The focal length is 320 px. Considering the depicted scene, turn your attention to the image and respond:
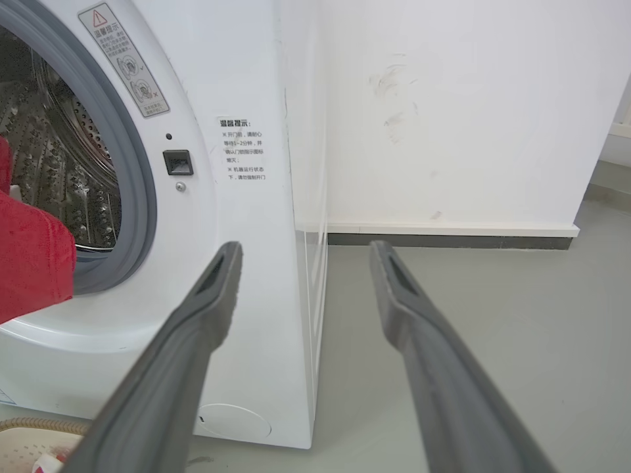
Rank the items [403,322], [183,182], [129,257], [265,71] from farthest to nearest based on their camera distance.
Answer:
[129,257], [183,182], [265,71], [403,322]

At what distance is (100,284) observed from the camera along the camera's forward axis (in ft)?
1.197

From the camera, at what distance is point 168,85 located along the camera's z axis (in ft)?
0.786

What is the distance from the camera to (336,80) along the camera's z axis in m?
0.773

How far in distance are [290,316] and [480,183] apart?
2.421 feet

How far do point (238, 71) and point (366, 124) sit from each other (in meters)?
0.658

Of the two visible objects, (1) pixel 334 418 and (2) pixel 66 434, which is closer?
(2) pixel 66 434

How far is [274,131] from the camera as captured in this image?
0.233 m

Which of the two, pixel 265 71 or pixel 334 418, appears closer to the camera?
pixel 265 71

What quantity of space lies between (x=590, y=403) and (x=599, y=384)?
2.15 inches

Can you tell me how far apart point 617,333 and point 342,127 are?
30.06 inches

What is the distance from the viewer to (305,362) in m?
0.386

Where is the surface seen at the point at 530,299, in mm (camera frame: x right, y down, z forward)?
(511, 151, 790)

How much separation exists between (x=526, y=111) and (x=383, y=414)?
736 millimetres

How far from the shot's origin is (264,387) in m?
0.416

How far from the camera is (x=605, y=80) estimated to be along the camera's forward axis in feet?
2.349

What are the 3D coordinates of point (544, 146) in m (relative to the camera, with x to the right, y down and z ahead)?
(0.559, -0.221, 0.804)

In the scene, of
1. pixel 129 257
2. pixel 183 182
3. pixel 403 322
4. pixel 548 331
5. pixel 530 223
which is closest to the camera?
pixel 403 322

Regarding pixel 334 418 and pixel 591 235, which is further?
pixel 591 235

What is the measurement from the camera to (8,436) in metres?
0.410

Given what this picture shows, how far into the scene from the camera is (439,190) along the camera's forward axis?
2.928ft

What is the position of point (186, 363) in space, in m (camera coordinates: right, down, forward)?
(-0.028, 0.027, 0.068)

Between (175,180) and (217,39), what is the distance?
0.128 m
